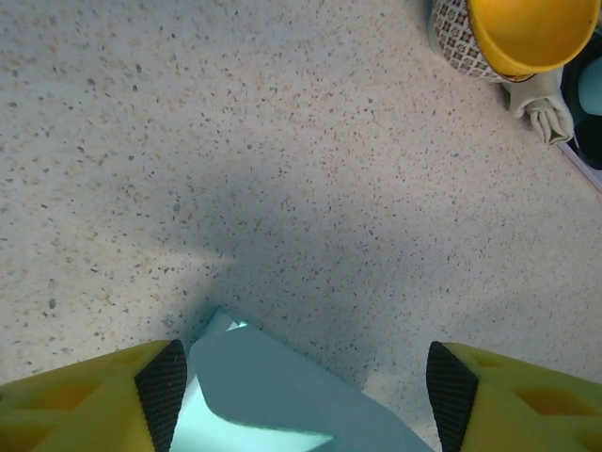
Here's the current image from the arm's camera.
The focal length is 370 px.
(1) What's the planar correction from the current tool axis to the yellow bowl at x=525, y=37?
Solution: right: 172 millimeters; up: 75 millimeters
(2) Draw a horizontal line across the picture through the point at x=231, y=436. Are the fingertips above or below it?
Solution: above
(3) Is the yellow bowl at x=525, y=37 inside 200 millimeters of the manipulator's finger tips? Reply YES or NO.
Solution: NO
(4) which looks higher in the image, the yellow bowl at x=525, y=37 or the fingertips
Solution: the yellow bowl at x=525, y=37
